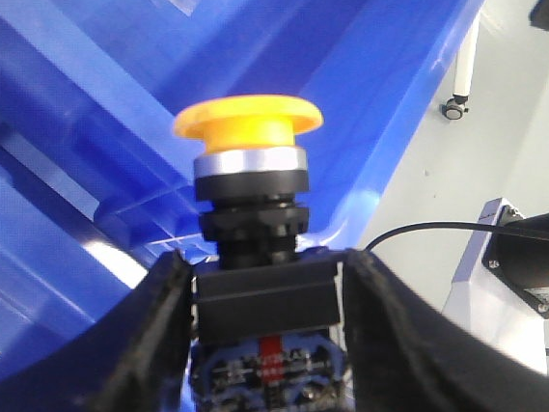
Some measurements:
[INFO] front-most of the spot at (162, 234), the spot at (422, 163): the spot at (162, 234)
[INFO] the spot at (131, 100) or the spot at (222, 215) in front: the spot at (222, 215)
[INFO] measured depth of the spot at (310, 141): 29.4 centimeters
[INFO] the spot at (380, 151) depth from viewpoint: 21.7 centimeters
